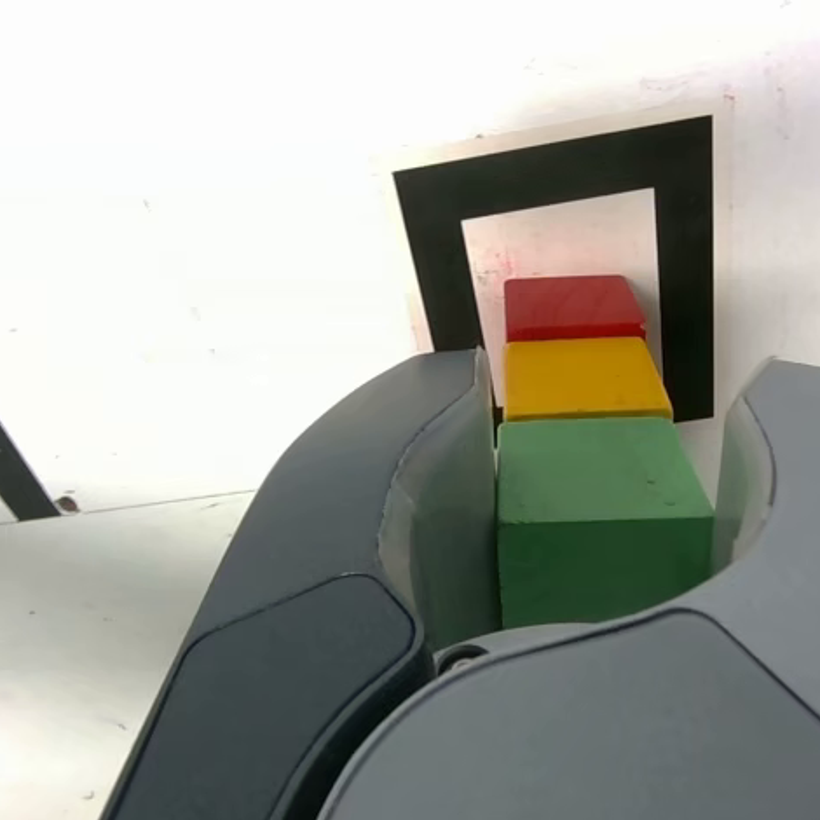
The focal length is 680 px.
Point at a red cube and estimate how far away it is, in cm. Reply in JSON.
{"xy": [573, 307], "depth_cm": 20.6}
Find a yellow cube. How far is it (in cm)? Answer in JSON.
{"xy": [583, 381], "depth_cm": 17.0}
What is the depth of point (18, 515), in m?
0.281
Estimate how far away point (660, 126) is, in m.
0.203
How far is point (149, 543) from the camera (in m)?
0.289
